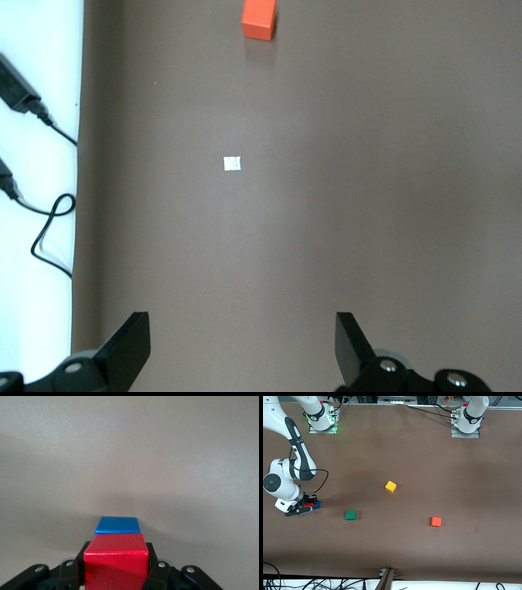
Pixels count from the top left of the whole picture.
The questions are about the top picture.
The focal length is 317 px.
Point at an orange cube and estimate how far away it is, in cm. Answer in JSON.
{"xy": [259, 19], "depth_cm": 50.7}
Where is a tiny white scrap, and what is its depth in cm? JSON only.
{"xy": [233, 163], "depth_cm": 56.8}
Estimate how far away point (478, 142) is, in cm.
55.9
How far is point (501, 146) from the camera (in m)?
0.559
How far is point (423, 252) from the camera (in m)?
0.568
